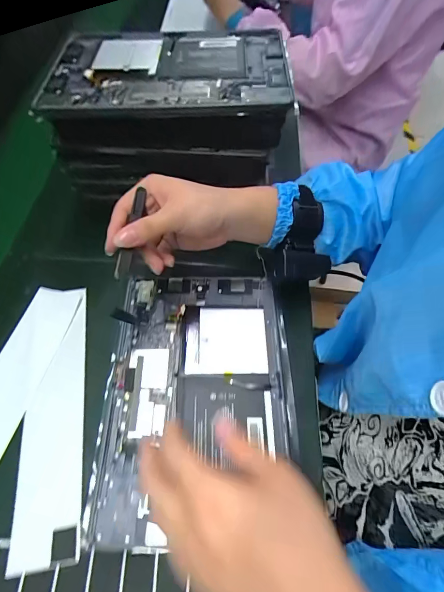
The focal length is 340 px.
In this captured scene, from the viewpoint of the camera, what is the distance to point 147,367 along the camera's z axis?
0.342 meters

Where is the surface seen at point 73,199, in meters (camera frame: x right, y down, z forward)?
(-0.197, -0.128, 0.454)

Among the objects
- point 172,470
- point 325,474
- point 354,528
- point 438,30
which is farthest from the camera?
point 438,30

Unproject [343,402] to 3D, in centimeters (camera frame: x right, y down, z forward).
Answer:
(11.3, 9.9, 31.8)

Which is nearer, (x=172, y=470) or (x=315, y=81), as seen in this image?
(x=172, y=470)

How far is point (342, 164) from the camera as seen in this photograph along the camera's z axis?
365 millimetres

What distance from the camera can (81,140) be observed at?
375 millimetres

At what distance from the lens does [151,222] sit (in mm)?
301

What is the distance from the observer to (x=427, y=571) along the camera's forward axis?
197mm

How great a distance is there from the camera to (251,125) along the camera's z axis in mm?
342

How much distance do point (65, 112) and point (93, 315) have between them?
214 mm

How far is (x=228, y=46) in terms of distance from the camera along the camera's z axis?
0.384 m

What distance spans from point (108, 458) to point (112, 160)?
32.0 cm

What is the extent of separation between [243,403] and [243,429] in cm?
2.4

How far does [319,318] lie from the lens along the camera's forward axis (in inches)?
30.77

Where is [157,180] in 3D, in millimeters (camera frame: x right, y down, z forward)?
(-60, -107, 319)

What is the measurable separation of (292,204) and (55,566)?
384mm

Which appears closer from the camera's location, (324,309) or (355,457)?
(355,457)

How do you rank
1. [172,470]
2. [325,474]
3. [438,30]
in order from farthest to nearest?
[438,30] → [325,474] → [172,470]

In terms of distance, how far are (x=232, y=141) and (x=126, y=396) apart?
0.938 ft

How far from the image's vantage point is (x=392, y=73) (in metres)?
0.678

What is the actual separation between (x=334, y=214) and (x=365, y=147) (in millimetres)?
603

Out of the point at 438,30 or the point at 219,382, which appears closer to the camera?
the point at 219,382
